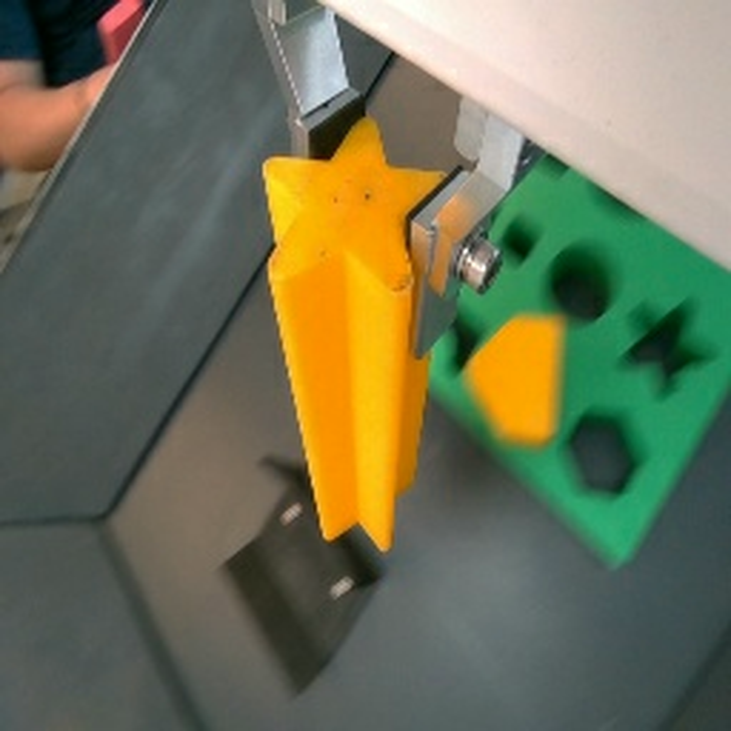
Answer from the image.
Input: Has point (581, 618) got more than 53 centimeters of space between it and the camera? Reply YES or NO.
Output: NO
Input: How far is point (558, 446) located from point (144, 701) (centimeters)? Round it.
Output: 44 centimeters
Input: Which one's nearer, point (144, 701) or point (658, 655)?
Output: point (658, 655)
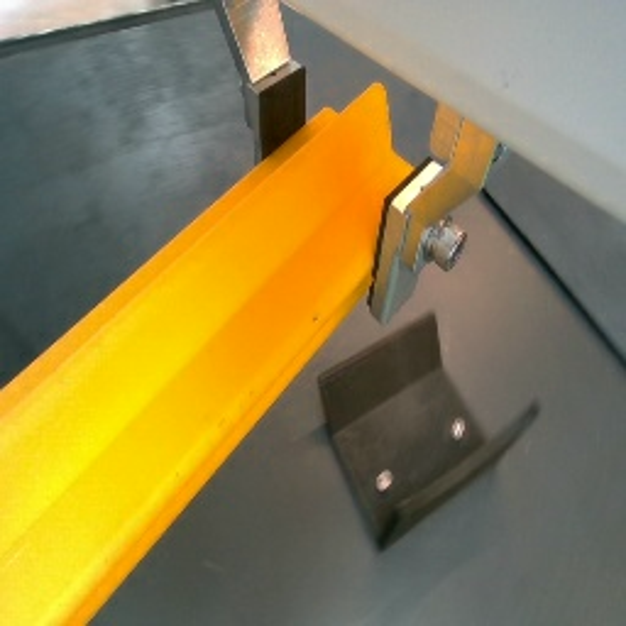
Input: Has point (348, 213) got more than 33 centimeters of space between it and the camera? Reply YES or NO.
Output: NO
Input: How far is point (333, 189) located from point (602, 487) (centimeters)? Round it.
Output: 33 centimeters
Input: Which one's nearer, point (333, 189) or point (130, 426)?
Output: point (130, 426)
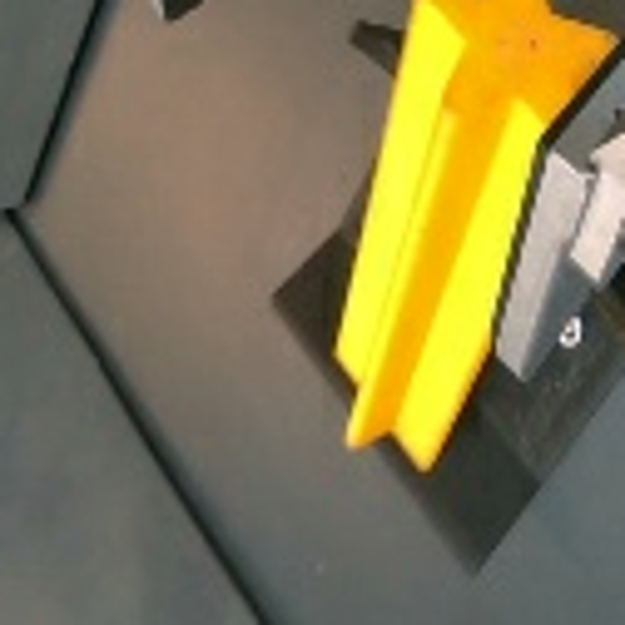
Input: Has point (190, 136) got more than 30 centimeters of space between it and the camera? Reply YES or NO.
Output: YES
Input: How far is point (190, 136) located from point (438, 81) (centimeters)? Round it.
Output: 22 centimeters
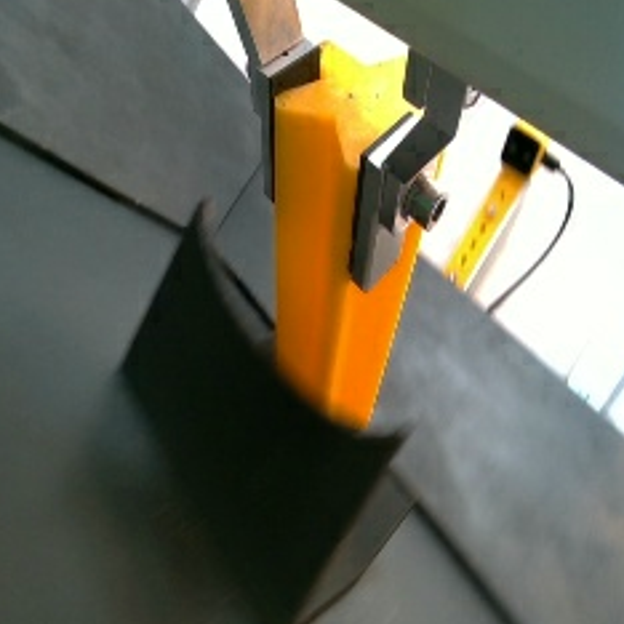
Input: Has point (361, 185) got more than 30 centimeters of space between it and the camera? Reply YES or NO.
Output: NO
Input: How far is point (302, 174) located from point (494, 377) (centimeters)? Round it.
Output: 35 centimeters
